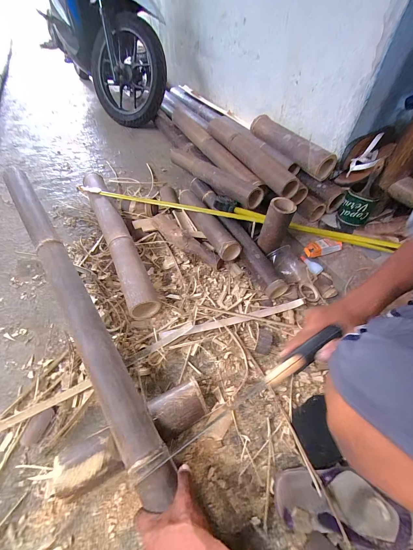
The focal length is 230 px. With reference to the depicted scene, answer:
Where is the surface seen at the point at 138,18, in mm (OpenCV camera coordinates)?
(-247, -928, 835)

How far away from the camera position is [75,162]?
107.2 centimetres

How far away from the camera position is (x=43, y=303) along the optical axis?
25.22 inches

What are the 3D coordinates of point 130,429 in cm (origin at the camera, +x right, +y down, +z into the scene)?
(-13.0, 26.4, 39.5)

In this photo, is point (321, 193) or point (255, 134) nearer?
point (321, 193)

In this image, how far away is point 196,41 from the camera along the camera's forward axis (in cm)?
134.9

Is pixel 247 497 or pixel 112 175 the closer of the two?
pixel 247 497

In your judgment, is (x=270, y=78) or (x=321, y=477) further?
(x=270, y=78)

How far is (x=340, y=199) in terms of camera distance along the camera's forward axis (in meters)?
0.81

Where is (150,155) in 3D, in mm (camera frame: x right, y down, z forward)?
(-267, -565, 1094)

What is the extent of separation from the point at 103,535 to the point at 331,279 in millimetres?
757

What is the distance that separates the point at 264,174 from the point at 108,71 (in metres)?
0.96

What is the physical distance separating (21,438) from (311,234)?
2.929 feet

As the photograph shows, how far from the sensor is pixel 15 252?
740 mm

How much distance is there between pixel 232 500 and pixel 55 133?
1.59m

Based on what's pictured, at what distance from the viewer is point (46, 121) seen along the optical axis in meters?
1.26

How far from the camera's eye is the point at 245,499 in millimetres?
414

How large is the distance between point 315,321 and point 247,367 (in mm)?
247

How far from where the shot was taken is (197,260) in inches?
29.59

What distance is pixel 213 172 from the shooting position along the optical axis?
82.5cm

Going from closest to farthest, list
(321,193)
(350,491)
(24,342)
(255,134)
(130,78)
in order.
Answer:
(350,491) < (24,342) < (321,193) < (255,134) < (130,78)

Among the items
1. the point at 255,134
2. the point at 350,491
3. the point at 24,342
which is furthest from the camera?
the point at 255,134

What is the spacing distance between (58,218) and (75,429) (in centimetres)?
69.7
